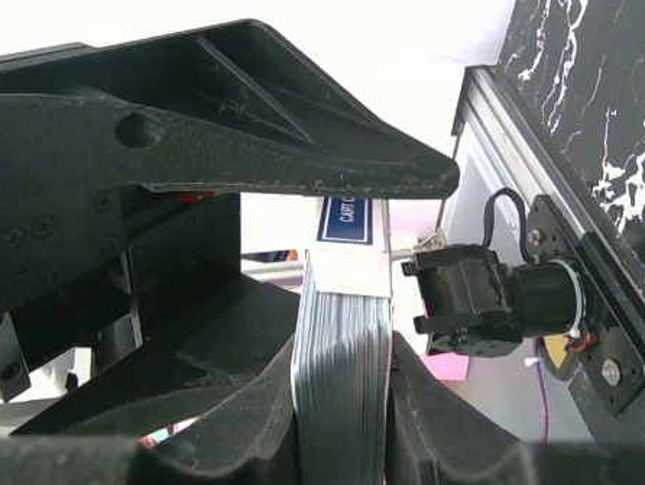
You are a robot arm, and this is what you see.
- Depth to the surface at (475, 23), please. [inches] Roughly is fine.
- That's 24 inches.
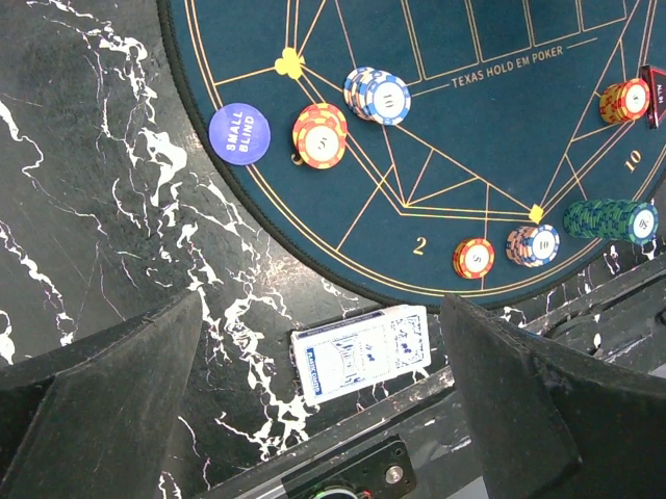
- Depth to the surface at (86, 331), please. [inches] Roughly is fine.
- That's 13 inches.
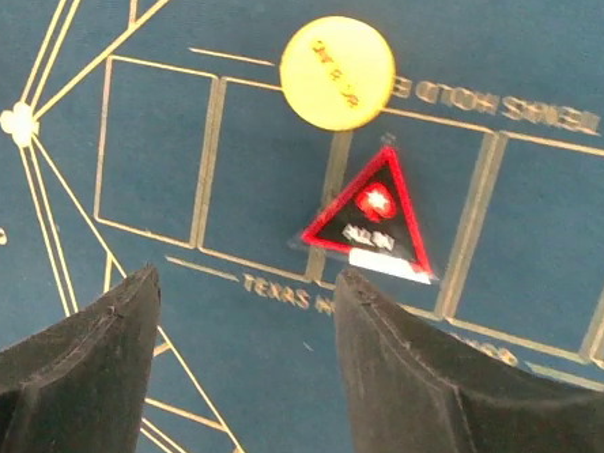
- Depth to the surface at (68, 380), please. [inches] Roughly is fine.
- That's 3 inches.
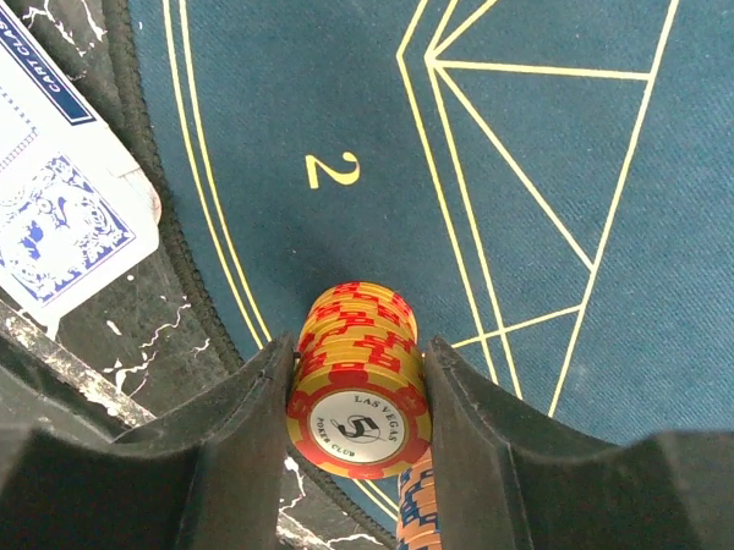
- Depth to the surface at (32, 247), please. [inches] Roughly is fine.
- That's 6 inches.
